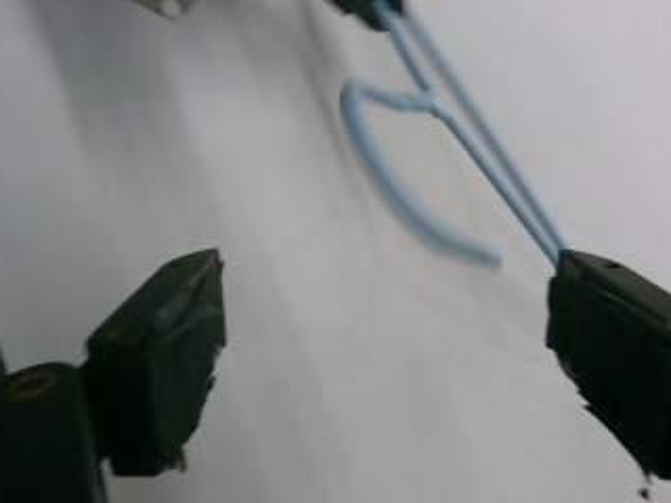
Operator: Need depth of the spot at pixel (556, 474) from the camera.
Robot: 24.5 cm
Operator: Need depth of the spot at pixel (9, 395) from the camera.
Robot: 6.2 cm
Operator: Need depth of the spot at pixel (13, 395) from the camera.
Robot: 6.2 cm
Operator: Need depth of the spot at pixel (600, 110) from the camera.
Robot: 29.3 cm
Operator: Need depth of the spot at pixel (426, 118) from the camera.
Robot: 26.7 cm
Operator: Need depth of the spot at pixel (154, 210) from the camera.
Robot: 22.7 cm
